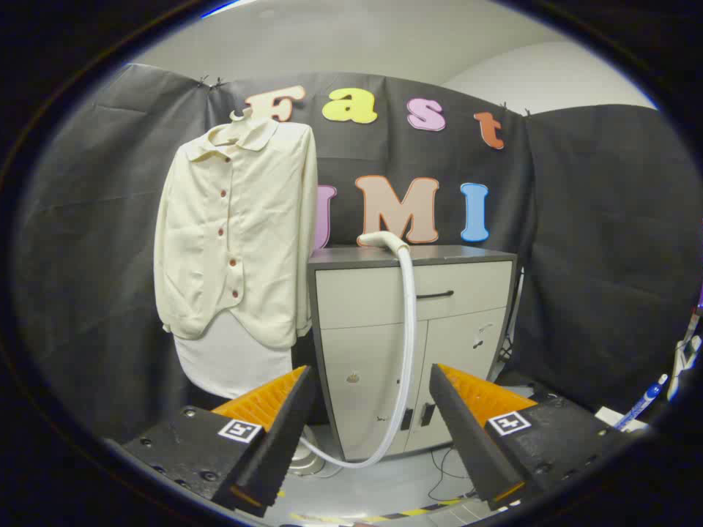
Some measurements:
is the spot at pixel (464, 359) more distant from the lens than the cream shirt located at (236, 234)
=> yes
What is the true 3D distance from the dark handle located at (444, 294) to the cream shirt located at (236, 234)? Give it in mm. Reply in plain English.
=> A string stretched from the dark handle located at (444, 294) to the cream shirt located at (236, 234) would measure 486 mm.
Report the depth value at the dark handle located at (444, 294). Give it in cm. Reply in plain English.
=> The dark handle located at (444, 294) sits 50 cm from the camera.
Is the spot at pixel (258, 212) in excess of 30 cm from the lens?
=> yes
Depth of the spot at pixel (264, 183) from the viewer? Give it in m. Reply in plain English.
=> The distance from the camera to the spot at pixel (264, 183) is 0.49 m.
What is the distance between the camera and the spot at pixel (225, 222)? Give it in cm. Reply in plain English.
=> The range from the camera to the spot at pixel (225, 222) is 48 cm.
